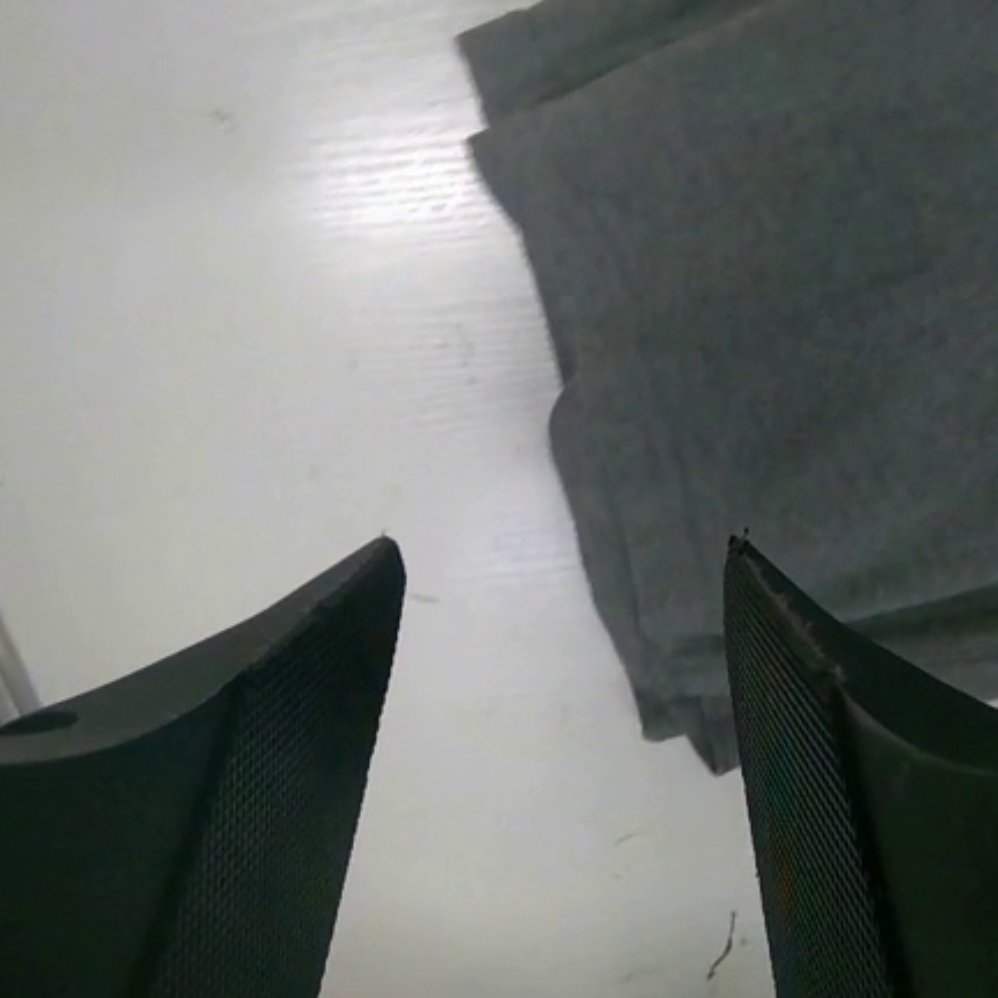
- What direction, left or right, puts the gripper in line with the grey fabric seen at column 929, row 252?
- right
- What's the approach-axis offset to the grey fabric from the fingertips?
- ~4 inches
